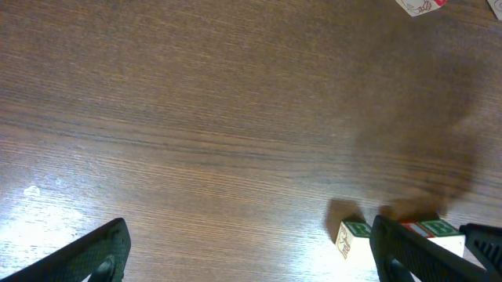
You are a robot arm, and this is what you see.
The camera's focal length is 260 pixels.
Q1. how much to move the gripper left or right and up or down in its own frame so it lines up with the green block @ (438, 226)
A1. 190 mm to the right / 118 mm down.

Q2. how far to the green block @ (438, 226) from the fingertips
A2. 255 mm.

